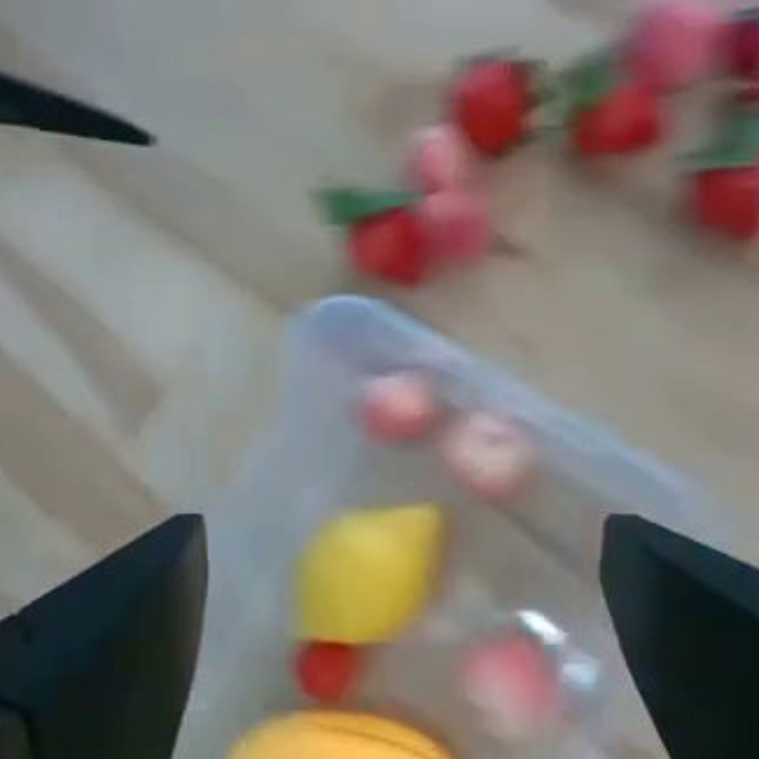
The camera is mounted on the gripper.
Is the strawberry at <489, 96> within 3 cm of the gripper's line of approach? No
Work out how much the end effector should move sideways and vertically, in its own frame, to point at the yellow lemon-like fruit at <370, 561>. Left by 0.5 cm, down by 8.4 cm
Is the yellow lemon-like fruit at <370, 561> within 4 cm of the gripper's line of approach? No
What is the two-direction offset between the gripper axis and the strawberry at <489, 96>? Right by 3.9 cm, up by 6.8 cm
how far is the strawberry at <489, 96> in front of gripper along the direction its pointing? 20.9 cm
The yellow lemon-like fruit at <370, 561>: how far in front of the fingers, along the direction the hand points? 13.3 cm
